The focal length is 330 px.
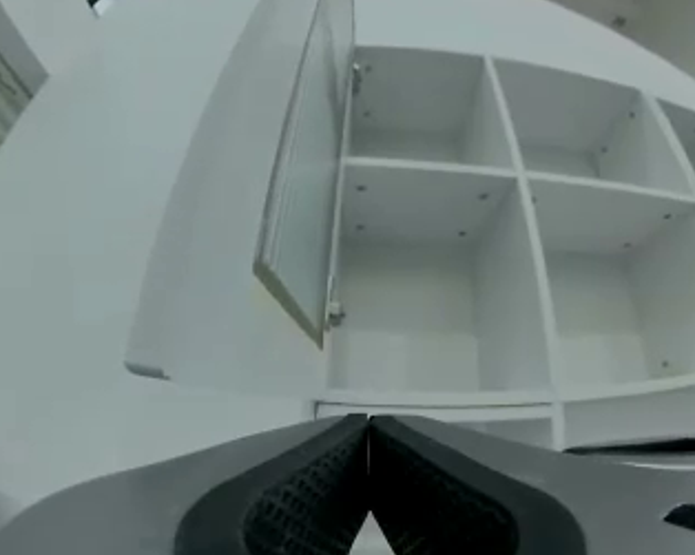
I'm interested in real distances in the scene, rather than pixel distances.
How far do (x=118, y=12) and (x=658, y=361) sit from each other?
7.656 feet

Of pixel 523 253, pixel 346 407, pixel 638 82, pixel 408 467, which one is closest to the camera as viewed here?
pixel 408 467

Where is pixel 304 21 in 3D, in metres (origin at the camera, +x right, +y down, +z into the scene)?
(-0.029, -0.164, 0.179)

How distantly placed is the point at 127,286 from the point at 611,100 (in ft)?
3.714

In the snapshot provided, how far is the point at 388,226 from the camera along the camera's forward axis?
0.612 m

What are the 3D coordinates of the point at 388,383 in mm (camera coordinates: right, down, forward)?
(70, 186, 571)

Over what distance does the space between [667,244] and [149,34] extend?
1742mm

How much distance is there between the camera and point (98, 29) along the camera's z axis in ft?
3.562

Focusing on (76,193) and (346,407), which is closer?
(346,407)

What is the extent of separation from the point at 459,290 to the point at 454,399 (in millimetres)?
323

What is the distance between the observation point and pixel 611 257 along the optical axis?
2.128ft

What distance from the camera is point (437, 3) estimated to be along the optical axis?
1072mm

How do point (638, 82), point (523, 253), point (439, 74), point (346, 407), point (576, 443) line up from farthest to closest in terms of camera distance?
1. point (638, 82)
2. point (439, 74)
3. point (576, 443)
4. point (523, 253)
5. point (346, 407)

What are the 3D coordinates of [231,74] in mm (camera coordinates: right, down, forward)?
(-45, -78, 112)

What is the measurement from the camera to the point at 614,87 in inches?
21.67

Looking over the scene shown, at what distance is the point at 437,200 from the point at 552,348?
0.939ft

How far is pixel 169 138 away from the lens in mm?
759

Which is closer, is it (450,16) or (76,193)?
(76,193)

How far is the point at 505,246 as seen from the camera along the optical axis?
49.2cm

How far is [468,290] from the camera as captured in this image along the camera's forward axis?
631 mm

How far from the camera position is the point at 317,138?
26.4 centimetres

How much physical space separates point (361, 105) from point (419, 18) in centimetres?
67.0
